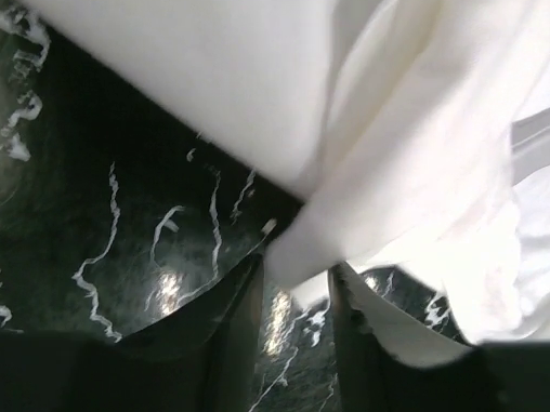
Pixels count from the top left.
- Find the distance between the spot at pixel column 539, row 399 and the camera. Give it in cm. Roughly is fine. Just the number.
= 3
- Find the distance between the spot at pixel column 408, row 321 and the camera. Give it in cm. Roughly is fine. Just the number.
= 9
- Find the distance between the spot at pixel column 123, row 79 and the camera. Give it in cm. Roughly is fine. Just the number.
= 11
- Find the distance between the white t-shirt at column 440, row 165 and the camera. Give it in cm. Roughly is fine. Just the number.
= 15
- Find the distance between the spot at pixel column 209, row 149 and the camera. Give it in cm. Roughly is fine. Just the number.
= 14
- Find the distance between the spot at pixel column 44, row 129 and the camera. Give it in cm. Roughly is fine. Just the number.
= 11
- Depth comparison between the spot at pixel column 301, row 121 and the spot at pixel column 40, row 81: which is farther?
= spot at pixel column 301, row 121
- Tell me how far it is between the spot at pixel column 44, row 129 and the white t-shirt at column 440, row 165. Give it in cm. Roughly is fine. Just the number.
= 12
